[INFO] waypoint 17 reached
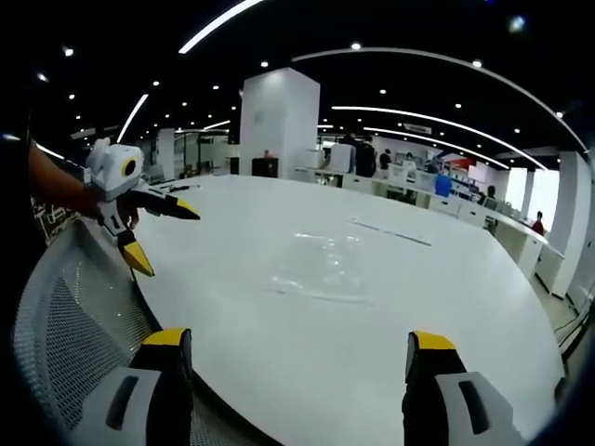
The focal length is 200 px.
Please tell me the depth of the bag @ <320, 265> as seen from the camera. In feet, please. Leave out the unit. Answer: 1.2
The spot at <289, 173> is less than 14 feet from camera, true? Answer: Yep.
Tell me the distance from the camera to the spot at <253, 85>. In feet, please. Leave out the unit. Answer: 7.9
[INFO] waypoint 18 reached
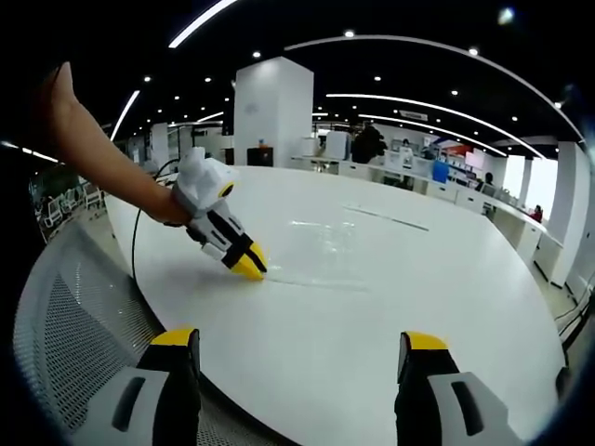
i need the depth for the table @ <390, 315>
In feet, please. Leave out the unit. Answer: 0.8
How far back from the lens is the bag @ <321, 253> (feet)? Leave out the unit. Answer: 1.2
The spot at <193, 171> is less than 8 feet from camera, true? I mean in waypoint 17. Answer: Nope.
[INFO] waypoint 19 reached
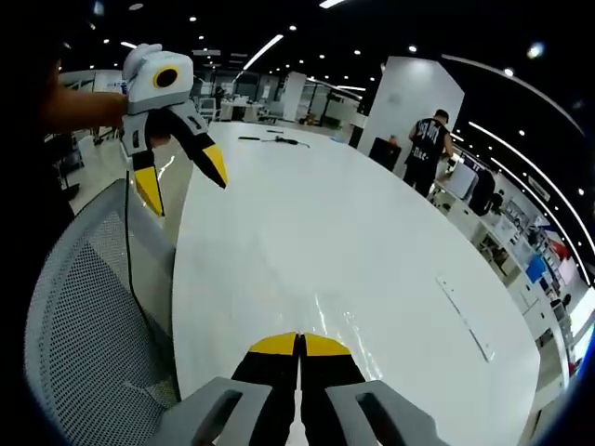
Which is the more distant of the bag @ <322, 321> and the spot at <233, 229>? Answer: spot at <233, 229>
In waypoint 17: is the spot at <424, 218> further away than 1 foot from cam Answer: Yep.
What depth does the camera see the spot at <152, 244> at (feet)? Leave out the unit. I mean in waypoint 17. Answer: 1.3
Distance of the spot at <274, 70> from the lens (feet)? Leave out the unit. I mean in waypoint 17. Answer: 7.1
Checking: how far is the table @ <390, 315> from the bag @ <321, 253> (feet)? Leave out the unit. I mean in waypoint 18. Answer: 0.6
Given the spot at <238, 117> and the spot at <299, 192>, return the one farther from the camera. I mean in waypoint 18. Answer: spot at <238, 117>
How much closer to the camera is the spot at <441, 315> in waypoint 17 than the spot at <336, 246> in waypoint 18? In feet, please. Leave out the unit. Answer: 0.5
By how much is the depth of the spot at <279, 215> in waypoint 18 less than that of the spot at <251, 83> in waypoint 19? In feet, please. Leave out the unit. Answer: 12.9
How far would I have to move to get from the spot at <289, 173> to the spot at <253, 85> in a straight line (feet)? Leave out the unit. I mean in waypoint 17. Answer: 5.5
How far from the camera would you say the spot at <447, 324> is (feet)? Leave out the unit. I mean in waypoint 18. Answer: 0.7
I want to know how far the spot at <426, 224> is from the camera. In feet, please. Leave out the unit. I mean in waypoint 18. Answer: 1.8
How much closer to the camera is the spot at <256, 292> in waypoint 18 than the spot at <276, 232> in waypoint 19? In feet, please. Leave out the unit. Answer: 0.5
